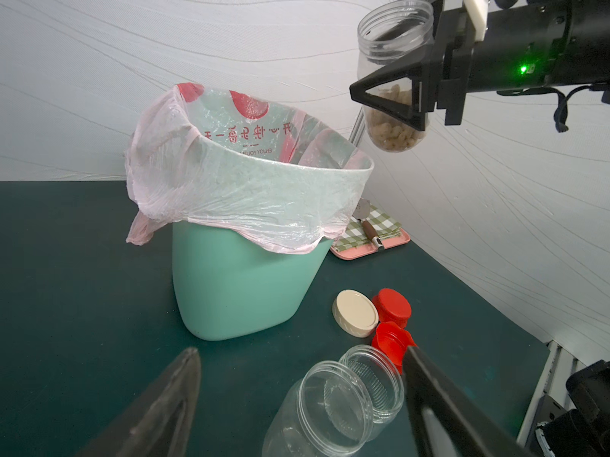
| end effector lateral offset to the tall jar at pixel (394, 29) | right by 7 cm |
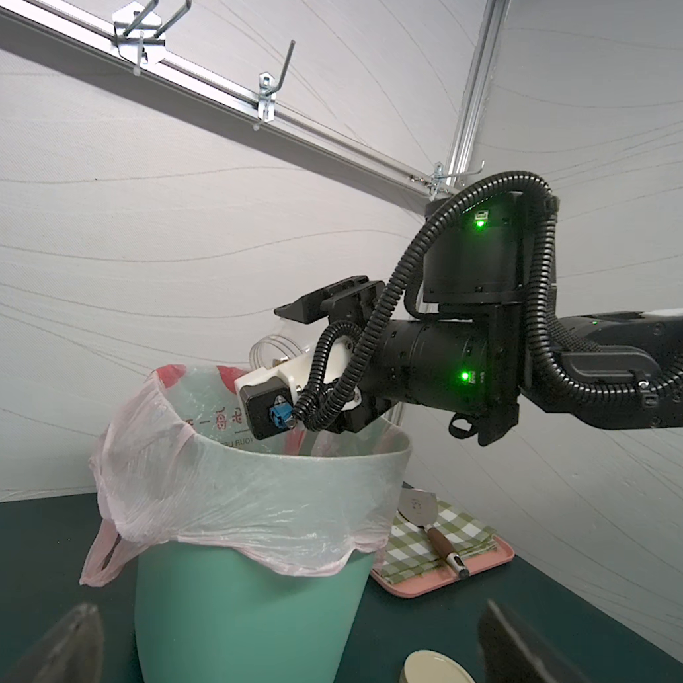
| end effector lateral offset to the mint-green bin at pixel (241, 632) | left by 4 cm |
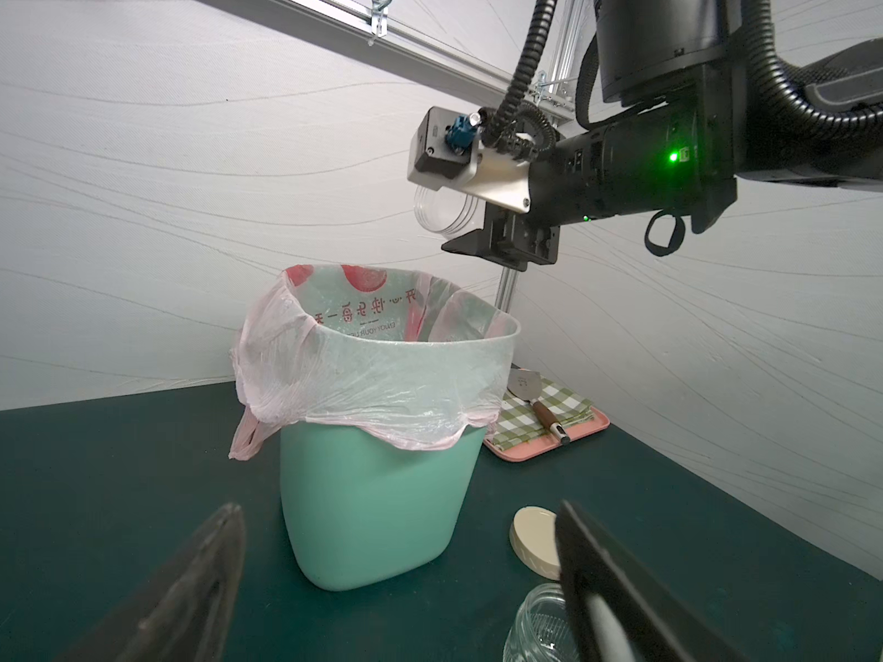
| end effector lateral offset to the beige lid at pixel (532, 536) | right by 16 cm |
